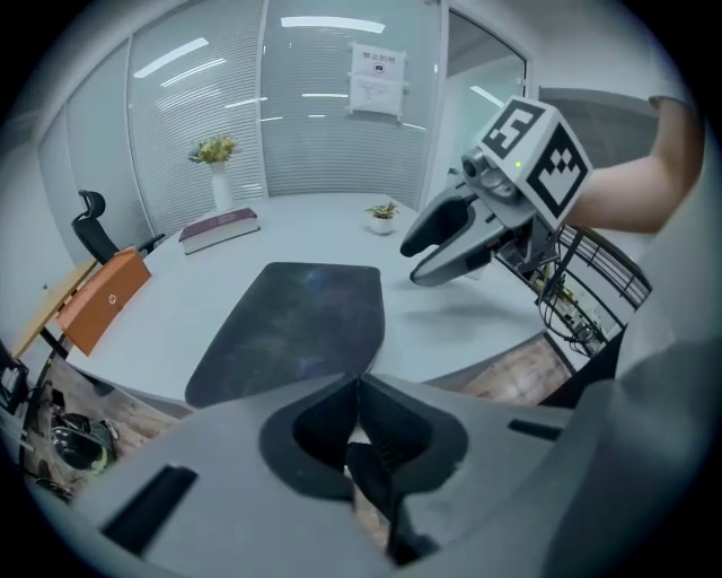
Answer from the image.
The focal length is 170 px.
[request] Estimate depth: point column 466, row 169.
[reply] 0.130 m
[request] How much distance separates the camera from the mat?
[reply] 0.193 m
